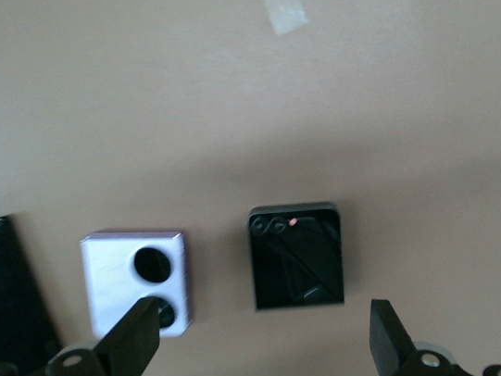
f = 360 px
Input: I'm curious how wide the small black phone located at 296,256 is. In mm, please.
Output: Approximately 68 mm.
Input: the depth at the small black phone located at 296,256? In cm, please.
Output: It's about 26.9 cm away.
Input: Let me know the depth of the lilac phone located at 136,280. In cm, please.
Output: 27.8 cm or so.
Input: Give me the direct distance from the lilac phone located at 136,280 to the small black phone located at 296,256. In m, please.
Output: They're about 0.127 m apart.
